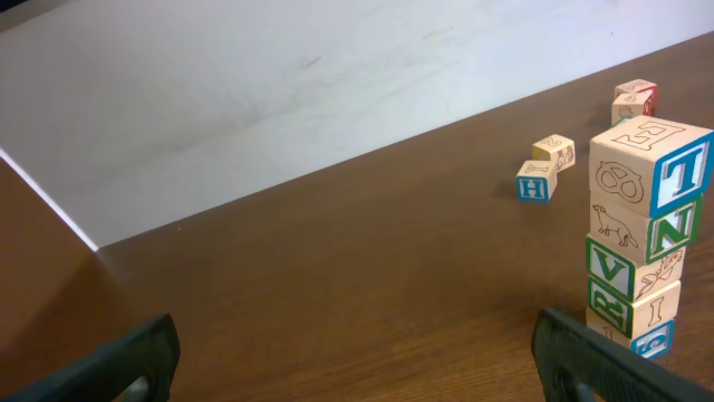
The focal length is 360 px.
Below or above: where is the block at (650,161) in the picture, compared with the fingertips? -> above
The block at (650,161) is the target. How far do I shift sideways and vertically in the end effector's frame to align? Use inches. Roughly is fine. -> 5 inches to the right, then 1 inch up
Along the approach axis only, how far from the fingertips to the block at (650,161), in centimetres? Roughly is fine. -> 6 centimetres
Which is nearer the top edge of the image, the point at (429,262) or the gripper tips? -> the point at (429,262)
